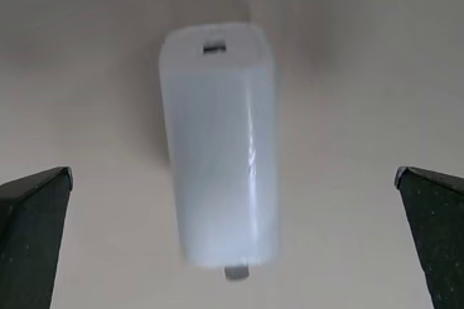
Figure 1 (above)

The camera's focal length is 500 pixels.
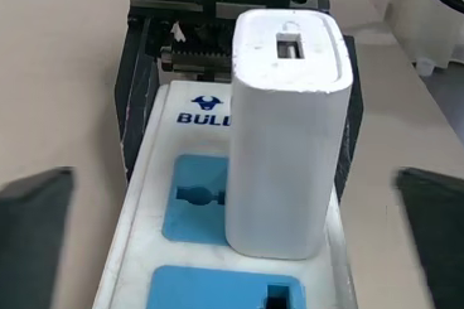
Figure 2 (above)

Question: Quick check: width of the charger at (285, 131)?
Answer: It measures about 23mm.

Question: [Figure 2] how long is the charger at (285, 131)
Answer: around 61mm

